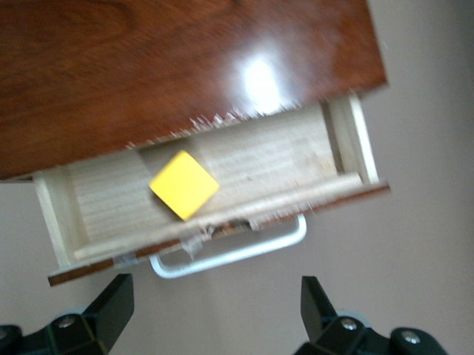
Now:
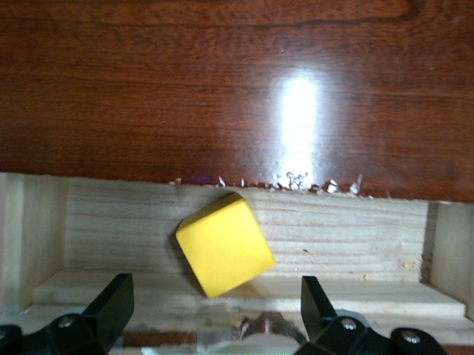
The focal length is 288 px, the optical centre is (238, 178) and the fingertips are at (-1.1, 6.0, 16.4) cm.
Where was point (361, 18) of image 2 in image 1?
[206, 18]
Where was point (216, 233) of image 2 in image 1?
[174, 176]
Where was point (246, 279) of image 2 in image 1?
[205, 200]
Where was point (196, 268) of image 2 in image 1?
[170, 203]
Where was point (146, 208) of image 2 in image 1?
[130, 184]
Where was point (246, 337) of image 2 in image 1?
[214, 234]
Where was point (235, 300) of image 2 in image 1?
[204, 218]
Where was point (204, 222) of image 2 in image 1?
[164, 173]
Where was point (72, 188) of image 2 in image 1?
[77, 188]
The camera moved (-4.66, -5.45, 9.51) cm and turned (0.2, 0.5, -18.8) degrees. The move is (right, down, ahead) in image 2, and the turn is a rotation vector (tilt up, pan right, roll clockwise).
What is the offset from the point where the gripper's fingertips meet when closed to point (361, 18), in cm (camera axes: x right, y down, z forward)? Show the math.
Same point in image 1: (206, 18)
Lens distortion: small
With the camera's turn undone = (206, 18) rotated by (-0.2, -0.5, 18.8) degrees = (257, 17)
Parallax in x = 257 - 361 = -104 px
Pixels from centre = 257 - 238 = 19 px
Depth = (focal length × move right - pixels from centre × move ahead) / parallax = (288 × (-4.66) - 19 × 9.51) / (-104) = (-1342.08 - 180.69) / (-104) = -1522.77 / (-104) = 14.6 cm
Right of the camera = (x - centre x) × depth / focal length = (361 - 238) × 14.6 / 288 = 6.2 cm
Down from the camera = (y - centre y) × depth / focal length = (18 - 178) × 14.6 / 288 = -8.1 cm
From the fingertips = (right, down, depth) - fingertips = (6.2, -8.1, 14.6) - (-1.1, 6.0, 16.4) = (7.3, -14.1, -1.8) cm
Between the fingers? no
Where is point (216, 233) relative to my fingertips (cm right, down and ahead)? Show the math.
Same point in image 1: (174, 176)
Lens distortion: small
With the camera's turn undone = (174, 176) rotated by (-0.2, -0.5, 18.8) degrees = (175, 156)
Parallax in y = 156 - 233 = -77 px
Pixels from centre = 156 - 178 = -22 px
Depth = (focal length × move down - pixels from centre × move ahead) / parallax = (288 × (-5.45) - (-22) × 9.51) / (-77) = (-1569.6 - (-209.22)) / (-77) = -1360.38 / (-77) = 17.7 cm
Right of the camera = (x - centre x) × depth / focal length = (216 - 238) × 17.7 / 288 = -1.4 cm
Down from the camera = (y - centre y) × depth / focal length = (233 - 178) × 17.7 / 288 = 3.4 cm
From the fingertips = (right, down, depth) - fingertips = (-1.4, 3.4, 17.7) - (-1.1, 6.0, 16.4) = (-0.3, -2.6, 1.3) cm
Between the fingers? no
